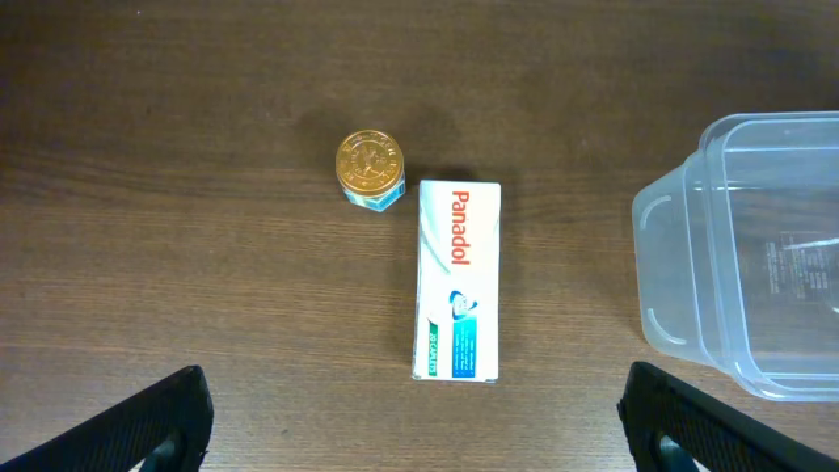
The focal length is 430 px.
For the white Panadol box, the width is 4.8 cm.
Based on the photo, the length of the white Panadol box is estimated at 11.9 cm.
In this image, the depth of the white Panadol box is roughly 25.2 cm.
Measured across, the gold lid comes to 3.9 cm.
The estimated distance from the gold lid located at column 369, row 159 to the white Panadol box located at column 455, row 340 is 11.8 cm.
